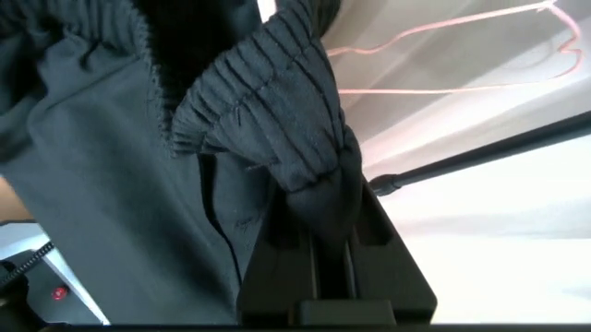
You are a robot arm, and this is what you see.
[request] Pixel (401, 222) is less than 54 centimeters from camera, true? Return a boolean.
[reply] false
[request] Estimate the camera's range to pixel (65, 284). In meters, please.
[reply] 0.773
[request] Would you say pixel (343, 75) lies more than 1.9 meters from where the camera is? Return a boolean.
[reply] false
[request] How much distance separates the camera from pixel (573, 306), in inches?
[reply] 27.2
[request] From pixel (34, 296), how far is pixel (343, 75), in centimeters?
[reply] 98.9
